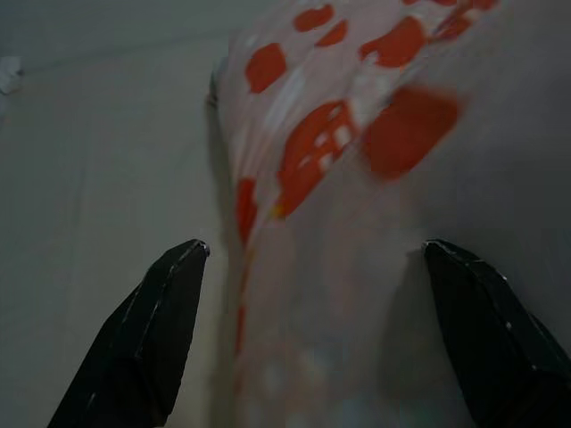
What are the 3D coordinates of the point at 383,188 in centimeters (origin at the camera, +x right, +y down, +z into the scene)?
(3.3, -0.8, 12.6)

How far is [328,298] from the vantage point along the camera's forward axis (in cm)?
12.3

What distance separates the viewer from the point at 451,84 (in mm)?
128

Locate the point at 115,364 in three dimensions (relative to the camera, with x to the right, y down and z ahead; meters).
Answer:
(-0.031, 0.027, 0.065)

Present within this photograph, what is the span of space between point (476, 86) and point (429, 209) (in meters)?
0.043

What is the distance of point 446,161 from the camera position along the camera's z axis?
113 millimetres

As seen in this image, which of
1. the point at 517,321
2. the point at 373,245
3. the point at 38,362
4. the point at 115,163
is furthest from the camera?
the point at 115,163

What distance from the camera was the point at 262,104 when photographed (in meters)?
0.322

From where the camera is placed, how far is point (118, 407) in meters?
0.065

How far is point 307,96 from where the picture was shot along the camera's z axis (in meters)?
0.285

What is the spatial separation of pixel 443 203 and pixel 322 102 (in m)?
0.177

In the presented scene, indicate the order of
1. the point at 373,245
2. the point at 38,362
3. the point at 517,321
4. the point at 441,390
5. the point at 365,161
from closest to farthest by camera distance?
the point at 517,321
the point at 441,390
the point at 373,245
the point at 365,161
the point at 38,362

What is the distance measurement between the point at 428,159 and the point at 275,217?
0.351ft

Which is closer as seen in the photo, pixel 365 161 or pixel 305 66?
pixel 365 161

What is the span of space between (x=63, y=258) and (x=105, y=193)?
0.096 m

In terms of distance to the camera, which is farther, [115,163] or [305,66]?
[115,163]

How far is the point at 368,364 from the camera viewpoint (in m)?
0.107

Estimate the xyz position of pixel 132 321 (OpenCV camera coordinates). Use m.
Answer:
(-0.031, 0.022, 0.072)

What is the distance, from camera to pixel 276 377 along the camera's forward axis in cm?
13.0

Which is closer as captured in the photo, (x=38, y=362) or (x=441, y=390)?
(x=441, y=390)

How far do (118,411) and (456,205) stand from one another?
0.097 m

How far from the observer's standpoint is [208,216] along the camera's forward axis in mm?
381

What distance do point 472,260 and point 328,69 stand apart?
23.9 centimetres
